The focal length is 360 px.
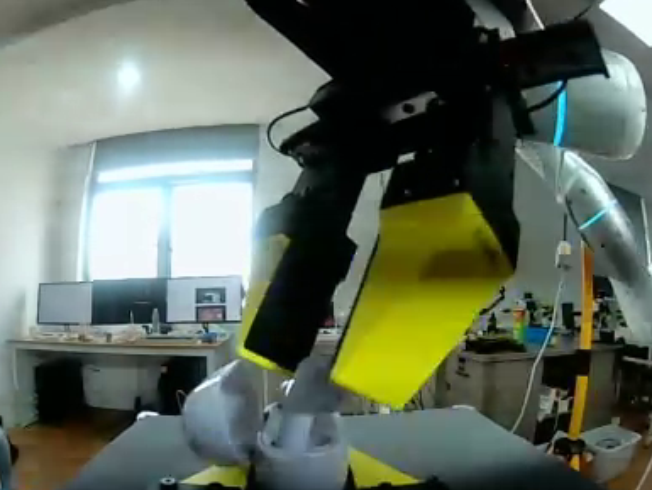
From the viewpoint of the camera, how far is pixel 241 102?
2.612m

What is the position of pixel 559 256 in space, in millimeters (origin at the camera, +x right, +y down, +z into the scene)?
(676, -1, 876)

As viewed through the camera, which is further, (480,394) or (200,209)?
(200,209)

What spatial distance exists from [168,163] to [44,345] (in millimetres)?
1814

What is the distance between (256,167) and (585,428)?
3022mm

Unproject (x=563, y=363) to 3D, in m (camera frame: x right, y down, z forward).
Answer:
(1.235, 0.531, 1.462)

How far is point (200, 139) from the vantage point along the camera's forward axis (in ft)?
9.527

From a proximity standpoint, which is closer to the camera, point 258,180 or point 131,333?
point 131,333

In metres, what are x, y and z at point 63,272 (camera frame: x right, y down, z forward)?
(-2.316, 0.126, 2.546)

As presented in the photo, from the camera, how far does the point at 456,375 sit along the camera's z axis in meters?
1.605

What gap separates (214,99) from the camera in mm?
2527

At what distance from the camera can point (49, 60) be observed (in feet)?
5.228

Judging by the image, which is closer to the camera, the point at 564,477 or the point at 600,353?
the point at 564,477

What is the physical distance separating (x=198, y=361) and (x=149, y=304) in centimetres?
62.8

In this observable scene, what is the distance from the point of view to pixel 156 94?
231.8 centimetres

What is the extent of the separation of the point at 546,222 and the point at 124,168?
403.6cm

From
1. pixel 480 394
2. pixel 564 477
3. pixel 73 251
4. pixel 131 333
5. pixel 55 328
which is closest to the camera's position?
pixel 564 477

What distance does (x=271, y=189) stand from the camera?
291.1 cm

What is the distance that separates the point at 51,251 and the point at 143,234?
904 millimetres

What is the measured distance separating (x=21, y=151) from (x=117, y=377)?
2111mm

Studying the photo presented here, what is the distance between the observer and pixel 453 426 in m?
0.553

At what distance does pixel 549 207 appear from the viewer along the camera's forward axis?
10.383ft

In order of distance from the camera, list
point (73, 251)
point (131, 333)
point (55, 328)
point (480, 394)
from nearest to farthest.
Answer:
1. point (480, 394)
2. point (131, 333)
3. point (55, 328)
4. point (73, 251)
